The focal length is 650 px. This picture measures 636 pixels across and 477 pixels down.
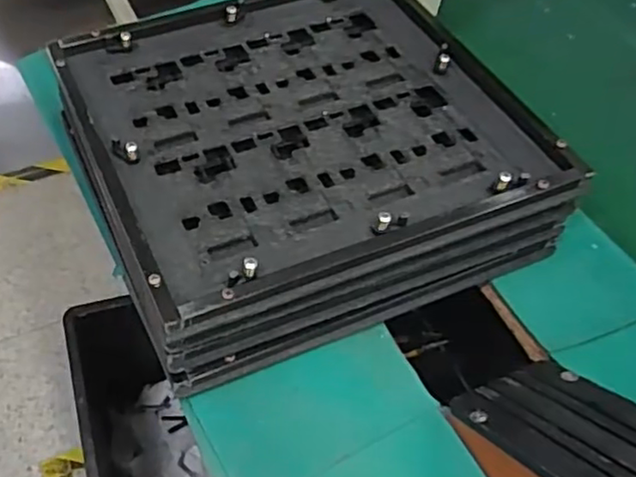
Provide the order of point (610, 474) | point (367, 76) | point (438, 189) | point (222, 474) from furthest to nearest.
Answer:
point (367, 76), point (438, 189), point (222, 474), point (610, 474)

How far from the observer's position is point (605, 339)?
47.4 centimetres

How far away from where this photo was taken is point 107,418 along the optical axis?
975 millimetres

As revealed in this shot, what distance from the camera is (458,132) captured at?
480 millimetres

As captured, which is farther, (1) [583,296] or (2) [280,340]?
(1) [583,296]

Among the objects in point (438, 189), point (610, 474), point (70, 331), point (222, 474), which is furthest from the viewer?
point (70, 331)

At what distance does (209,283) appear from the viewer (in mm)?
375

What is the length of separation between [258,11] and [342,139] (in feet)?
0.490

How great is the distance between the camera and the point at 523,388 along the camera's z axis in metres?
0.421

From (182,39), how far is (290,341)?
0.848 feet

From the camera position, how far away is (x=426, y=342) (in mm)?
748

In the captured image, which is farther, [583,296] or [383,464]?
[583,296]

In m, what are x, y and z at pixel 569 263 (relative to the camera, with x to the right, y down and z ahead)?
(0.175, 0.019, 0.503)

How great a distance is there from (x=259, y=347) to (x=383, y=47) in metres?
0.265

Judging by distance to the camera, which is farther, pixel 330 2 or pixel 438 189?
pixel 330 2

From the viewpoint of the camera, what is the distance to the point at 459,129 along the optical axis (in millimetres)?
483

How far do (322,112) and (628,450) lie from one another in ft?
0.908

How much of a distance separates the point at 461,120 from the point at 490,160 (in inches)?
1.57

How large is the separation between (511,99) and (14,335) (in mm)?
989

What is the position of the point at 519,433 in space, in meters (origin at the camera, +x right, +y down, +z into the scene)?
(0.108, 0.108, 0.381)

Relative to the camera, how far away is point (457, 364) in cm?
72.6

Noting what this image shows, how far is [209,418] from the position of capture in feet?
1.308

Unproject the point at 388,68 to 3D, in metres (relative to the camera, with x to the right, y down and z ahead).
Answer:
(0.051, -0.130, 0.517)
